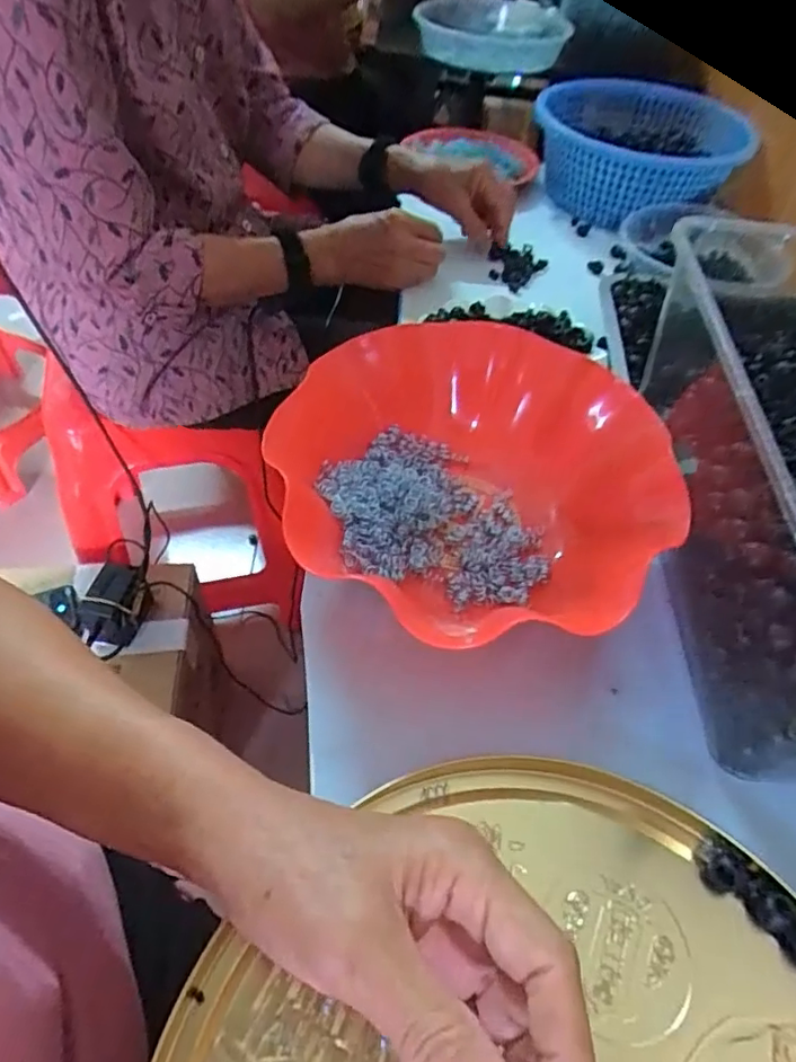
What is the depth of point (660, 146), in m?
0.815
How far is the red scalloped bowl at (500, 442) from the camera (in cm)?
38.7
